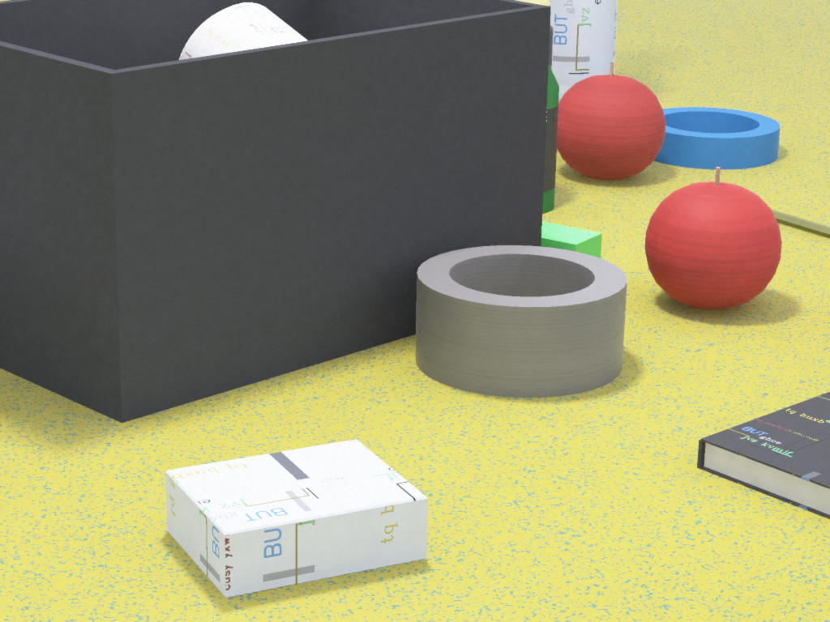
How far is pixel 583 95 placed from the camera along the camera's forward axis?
4.526 feet

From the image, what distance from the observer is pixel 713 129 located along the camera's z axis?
1.53 metres

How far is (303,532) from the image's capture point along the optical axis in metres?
0.77

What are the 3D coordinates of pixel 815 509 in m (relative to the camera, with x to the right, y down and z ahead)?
(0.175, 0.087, 0.858)

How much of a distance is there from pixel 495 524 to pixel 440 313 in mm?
180

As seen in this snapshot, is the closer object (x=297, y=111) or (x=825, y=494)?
(x=825, y=494)

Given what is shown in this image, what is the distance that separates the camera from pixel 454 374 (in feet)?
3.26

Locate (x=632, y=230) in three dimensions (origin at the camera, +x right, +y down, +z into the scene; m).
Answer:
(0.143, -0.053, 1.285)

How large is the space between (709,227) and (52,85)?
0.38 m

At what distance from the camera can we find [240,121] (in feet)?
3.12

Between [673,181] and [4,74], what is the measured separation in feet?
1.96

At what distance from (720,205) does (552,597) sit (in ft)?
1.25

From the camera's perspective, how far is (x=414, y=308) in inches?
42.13

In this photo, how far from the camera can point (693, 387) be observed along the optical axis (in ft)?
3.29

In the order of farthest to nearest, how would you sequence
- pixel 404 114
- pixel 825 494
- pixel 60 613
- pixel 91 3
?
pixel 91 3
pixel 404 114
pixel 825 494
pixel 60 613

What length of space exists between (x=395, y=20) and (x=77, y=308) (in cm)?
32.0

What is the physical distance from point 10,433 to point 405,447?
18.7 centimetres

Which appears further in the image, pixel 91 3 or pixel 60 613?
pixel 91 3

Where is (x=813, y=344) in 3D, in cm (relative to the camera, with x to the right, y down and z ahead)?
(21.8, 1.8, 107.2)

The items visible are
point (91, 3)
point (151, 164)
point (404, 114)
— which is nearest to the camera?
point (151, 164)

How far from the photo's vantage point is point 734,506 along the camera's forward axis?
33.91 inches

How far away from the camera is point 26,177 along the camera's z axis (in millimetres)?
957
